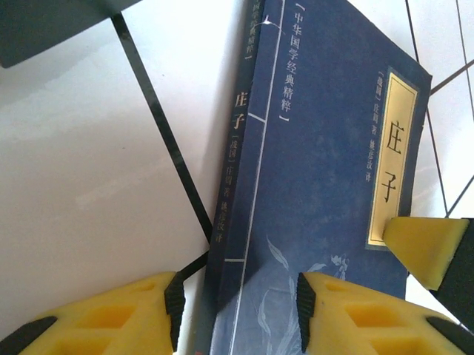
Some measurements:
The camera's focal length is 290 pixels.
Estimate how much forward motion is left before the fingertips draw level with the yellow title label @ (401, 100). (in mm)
Still 95 millimetres.

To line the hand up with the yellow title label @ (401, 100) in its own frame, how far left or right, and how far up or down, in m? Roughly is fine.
Move 0.09 metres right and 0.04 metres up.

